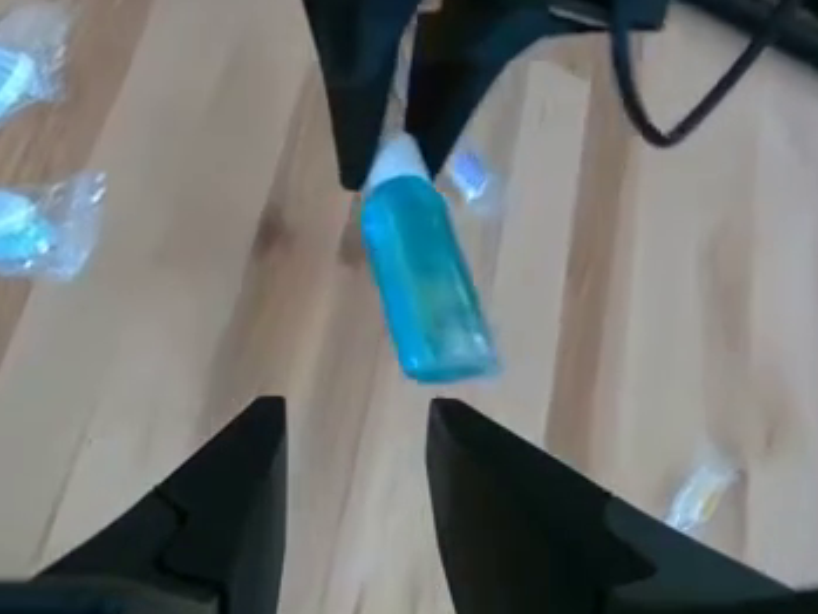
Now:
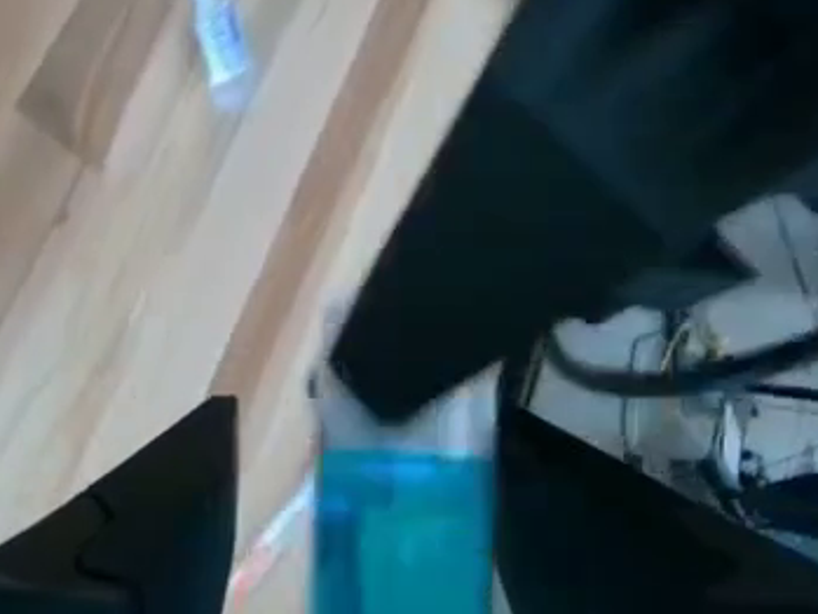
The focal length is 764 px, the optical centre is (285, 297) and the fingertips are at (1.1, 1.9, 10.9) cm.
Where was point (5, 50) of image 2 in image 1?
[321, 223]
